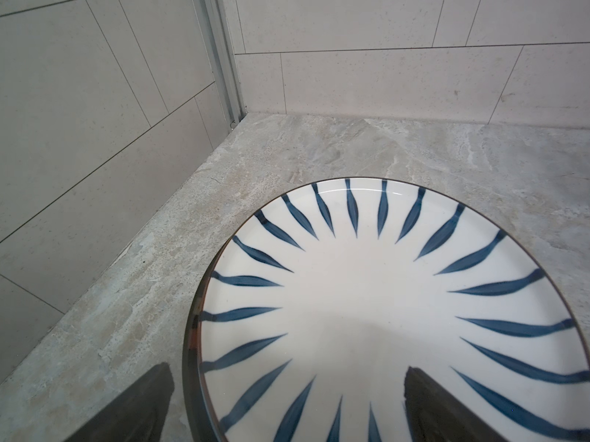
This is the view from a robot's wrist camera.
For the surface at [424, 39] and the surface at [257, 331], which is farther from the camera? The surface at [424, 39].
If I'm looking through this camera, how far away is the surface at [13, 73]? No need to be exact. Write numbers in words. Twenty centimetres.
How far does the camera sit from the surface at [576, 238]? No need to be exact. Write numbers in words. Twenty-one centimetres.
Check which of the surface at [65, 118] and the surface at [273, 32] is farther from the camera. The surface at [273, 32].
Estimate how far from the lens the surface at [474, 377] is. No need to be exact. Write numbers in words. Twelve centimetres.
